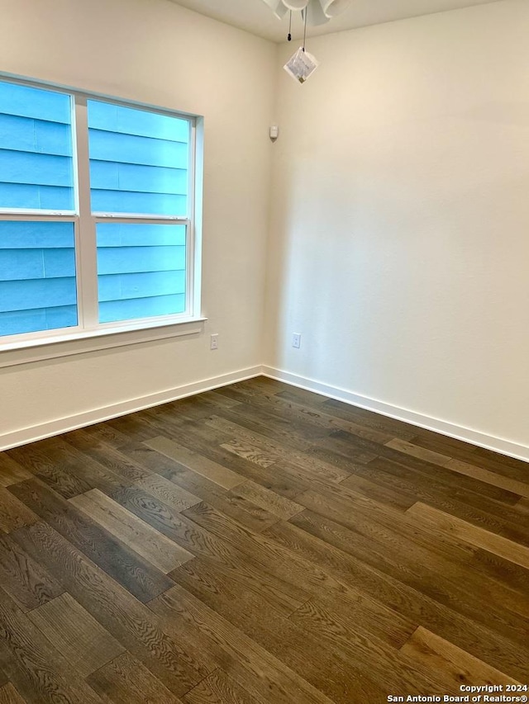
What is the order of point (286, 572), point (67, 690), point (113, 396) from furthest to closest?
point (113, 396)
point (286, 572)
point (67, 690)

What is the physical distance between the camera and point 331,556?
2180 millimetres

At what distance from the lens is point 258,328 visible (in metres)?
4.41

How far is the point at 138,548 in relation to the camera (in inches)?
85.4

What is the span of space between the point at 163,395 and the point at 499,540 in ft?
7.75

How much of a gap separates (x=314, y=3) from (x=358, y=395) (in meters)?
2.54

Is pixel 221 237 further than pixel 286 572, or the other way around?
pixel 221 237

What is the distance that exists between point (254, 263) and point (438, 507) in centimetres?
241

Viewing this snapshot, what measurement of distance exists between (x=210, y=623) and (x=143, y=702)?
347mm

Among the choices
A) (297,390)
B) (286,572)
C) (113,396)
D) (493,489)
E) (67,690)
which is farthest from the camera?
(297,390)

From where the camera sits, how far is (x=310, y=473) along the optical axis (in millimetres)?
2855

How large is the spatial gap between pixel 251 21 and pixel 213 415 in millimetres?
2671

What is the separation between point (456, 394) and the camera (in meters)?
3.37

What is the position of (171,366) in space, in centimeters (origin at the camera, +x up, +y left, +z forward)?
(-10, 69, 375)

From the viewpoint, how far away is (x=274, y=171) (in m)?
4.10

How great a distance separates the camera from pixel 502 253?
3.04 metres

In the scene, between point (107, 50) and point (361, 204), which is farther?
point (361, 204)

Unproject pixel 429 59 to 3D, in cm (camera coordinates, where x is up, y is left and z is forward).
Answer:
(181, -102, 312)

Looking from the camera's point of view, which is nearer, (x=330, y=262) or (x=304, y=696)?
(x=304, y=696)

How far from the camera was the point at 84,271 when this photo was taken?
3.13 m

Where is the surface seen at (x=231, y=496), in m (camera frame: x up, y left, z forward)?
(-0.74, 0.17, 2.58)

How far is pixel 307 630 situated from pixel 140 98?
3.01 meters

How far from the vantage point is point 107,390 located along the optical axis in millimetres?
3355
